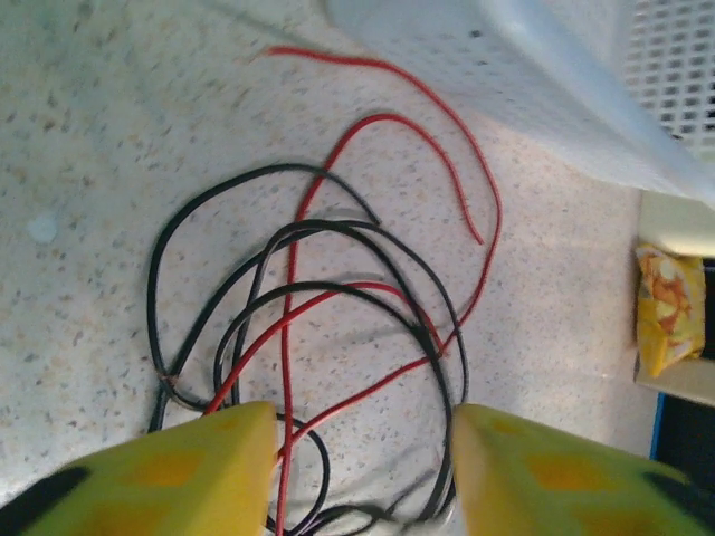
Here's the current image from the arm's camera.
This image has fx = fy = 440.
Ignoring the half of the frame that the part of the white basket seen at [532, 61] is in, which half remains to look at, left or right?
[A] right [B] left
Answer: [B]
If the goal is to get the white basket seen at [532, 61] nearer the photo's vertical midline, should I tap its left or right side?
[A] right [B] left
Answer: [A]
